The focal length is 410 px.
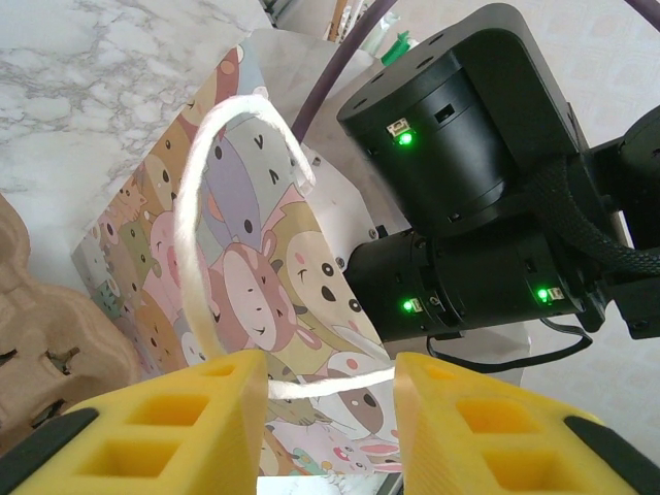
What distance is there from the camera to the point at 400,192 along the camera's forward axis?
14.8 centimetres

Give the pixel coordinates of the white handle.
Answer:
(187, 227)

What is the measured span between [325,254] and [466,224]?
0.052m

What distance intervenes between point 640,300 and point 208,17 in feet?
2.016

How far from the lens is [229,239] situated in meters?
0.186

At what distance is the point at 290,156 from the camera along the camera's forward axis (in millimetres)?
155

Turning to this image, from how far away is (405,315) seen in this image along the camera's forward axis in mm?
177

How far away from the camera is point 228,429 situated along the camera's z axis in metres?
0.063

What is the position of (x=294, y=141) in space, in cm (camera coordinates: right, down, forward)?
(-1.3, -4.0, 15.5)

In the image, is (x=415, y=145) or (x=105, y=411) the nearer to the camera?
(x=105, y=411)

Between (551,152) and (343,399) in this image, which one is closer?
(551,152)

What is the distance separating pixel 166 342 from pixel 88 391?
7.1 cm

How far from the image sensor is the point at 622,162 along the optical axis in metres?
0.146

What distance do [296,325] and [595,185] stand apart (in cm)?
12.3

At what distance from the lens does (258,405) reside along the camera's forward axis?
0.278 ft

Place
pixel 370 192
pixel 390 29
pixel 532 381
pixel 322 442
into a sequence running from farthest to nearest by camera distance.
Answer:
pixel 532 381
pixel 390 29
pixel 370 192
pixel 322 442

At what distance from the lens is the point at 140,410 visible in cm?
6.5

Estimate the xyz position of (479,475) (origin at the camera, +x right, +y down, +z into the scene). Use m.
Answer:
(0.019, 0.028, 0.049)
